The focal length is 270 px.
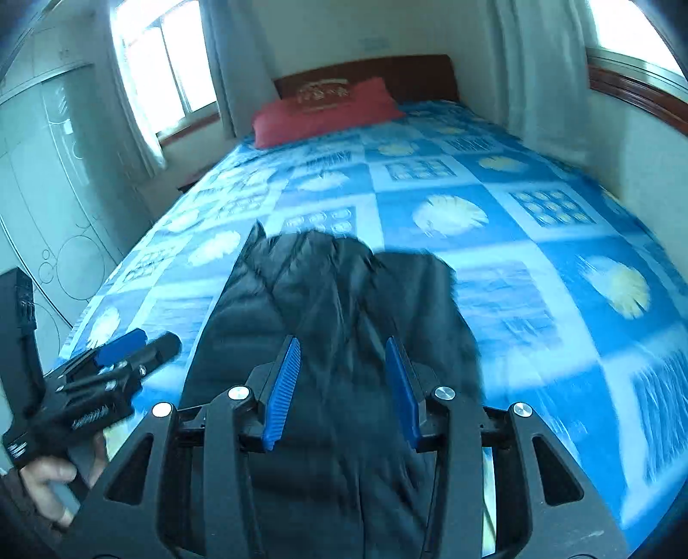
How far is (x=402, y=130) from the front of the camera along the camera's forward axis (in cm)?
95.1

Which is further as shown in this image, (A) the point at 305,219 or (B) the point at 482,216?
(A) the point at 305,219

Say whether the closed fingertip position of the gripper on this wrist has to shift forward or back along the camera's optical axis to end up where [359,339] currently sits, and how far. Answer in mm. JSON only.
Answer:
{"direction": "forward", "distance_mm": 130}

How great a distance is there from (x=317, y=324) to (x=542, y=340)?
25.9 centimetres

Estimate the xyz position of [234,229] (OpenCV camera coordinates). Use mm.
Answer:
(-259, -113, 580)

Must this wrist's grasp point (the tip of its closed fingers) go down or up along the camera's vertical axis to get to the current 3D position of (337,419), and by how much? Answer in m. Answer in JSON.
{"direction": "down", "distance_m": 0.087}

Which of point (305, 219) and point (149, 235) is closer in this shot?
point (305, 219)

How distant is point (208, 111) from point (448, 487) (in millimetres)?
2258

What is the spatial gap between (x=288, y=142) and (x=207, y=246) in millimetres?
866

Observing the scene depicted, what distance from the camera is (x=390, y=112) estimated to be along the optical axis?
1.151 m

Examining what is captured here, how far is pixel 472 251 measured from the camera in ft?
1.199

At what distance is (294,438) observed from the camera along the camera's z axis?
20.1cm

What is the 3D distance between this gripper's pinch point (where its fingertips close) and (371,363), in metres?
0.122

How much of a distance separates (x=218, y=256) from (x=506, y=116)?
991 mm

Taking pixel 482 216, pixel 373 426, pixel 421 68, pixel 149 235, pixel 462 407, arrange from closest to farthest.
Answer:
pixel 462 407, pixel 373 426, pixel 482 216, pixel 149 235, pixel 421 68

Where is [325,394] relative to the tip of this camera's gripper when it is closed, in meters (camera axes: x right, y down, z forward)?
(-0.018, 0.070, 0.095)

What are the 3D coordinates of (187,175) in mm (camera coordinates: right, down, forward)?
(-1302, -844, 1794)

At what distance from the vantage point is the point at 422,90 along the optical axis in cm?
129.7

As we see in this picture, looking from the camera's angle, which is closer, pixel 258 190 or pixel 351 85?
pixel 258 190

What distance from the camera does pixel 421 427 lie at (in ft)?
0.210

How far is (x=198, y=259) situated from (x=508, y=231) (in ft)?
2.001

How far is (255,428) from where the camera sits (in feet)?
0.208

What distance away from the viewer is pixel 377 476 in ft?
0.560

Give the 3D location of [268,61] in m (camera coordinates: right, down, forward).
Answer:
(-0.494, -1.412, 1.244)

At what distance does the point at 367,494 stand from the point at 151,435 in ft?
0.612

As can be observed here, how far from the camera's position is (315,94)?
115.3cm

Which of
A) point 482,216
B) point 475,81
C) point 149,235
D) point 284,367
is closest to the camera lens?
point 284,367
